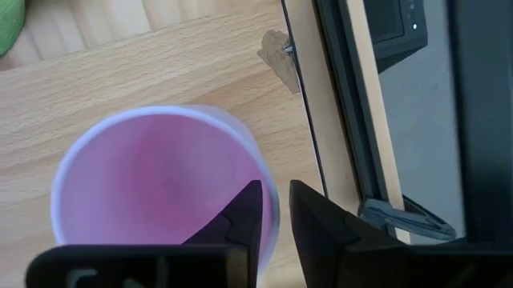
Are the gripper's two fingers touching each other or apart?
Apart, with a gap between them
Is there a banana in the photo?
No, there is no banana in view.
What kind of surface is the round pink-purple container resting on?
A light wooden surface
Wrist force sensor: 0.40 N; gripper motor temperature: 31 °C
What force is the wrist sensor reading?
The wrist force sensor reads 0.40 N.
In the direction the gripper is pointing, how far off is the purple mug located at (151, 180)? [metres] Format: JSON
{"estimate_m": 0.044}
